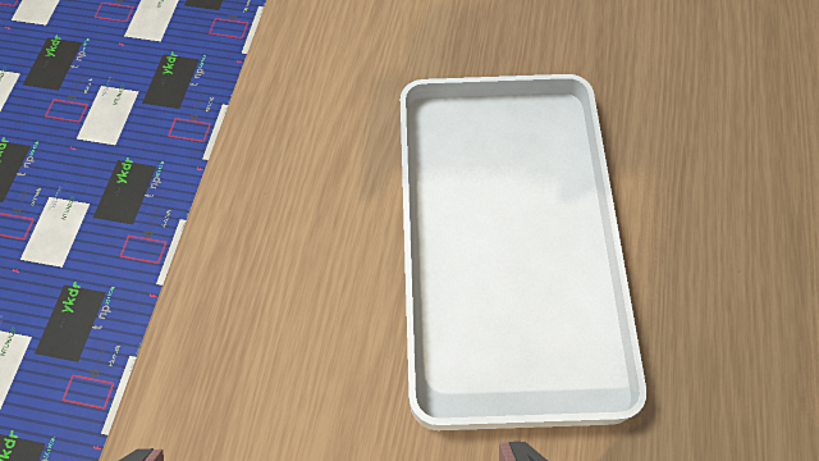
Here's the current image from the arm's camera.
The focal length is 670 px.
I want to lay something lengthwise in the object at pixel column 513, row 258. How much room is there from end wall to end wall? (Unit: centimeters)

18

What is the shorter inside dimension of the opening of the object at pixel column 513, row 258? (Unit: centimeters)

10

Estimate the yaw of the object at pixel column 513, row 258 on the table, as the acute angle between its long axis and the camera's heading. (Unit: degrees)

1

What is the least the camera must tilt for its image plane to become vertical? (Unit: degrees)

65

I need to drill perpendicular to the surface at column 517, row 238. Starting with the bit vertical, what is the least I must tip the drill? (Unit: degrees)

0

